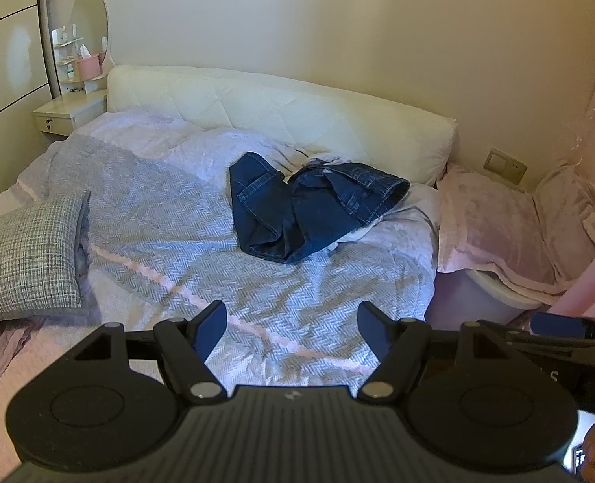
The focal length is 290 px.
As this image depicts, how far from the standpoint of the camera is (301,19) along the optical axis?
2.598 feet

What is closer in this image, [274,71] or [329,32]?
[329,32]

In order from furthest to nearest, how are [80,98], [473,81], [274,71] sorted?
[80,98] > [274,71] > [473,81]

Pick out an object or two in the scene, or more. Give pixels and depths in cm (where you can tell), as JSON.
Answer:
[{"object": "mirror", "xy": [91, 22]}, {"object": "white padded headboard", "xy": [281, 109], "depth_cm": 86.8}, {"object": "checked grey pillow", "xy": [30, 255]}, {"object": "grey herringbone cover", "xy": [187, 235], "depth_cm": 66.8}]

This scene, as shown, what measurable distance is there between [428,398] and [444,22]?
3.331 ft

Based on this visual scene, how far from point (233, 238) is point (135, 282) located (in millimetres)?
251

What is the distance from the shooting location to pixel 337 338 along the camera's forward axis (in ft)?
1.720

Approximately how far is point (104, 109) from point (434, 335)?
165.3 centimetres

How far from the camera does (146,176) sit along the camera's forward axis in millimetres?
747

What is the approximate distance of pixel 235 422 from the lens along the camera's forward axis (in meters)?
0.052

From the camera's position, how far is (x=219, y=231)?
0.687 metres

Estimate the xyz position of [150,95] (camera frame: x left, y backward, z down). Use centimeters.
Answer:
(59.1, -98.1, -58.8)

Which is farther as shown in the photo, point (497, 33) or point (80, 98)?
point (80, 98)

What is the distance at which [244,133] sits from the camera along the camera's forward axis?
85.4 centimetres

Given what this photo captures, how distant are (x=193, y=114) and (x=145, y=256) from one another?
1.943 ft

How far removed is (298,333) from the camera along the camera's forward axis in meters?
0.536

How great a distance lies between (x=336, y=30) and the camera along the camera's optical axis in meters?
0.785

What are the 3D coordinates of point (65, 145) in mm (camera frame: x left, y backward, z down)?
(894, -840, -371)
